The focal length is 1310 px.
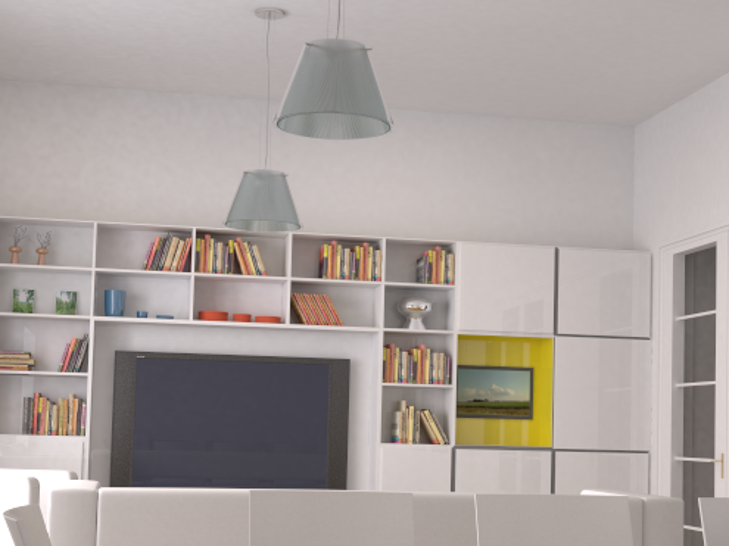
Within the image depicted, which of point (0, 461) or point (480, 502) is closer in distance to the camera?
point (480, 502)

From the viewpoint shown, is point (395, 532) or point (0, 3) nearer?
point (395, 532)

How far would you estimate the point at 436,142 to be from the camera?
9843mm

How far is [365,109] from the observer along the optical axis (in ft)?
15.8

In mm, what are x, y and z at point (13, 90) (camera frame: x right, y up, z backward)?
(-2467, 1281, -9313)

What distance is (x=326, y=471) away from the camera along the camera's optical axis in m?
9.24

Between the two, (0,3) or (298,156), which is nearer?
(0,3)

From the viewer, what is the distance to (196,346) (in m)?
9.25

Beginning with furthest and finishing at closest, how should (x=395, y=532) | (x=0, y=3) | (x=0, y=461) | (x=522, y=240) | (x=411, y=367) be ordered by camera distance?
1. (x=522, y=240)
2. (x=411, y=367)
3. (x=0, y=461)
4. (x=0, y=3)
5. (x=395, y=532)

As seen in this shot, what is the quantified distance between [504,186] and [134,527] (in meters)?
5.49

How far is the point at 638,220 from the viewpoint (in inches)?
392

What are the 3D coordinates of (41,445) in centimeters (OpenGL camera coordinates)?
(-215, -115, -869)

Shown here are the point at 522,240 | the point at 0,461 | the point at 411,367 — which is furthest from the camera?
the point at 522,240

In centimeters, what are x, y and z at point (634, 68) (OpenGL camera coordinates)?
(175, 133, -856)

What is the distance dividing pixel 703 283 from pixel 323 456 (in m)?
3.05

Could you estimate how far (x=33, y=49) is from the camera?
28.0 feet

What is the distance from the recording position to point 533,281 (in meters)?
9.45

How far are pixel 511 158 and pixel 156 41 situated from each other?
298 centimetres

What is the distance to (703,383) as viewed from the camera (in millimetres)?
8738

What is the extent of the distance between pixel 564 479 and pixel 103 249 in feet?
12.0

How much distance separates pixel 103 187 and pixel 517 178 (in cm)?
307

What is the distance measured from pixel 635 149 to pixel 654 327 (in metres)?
1.47

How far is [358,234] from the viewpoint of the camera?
380 inches
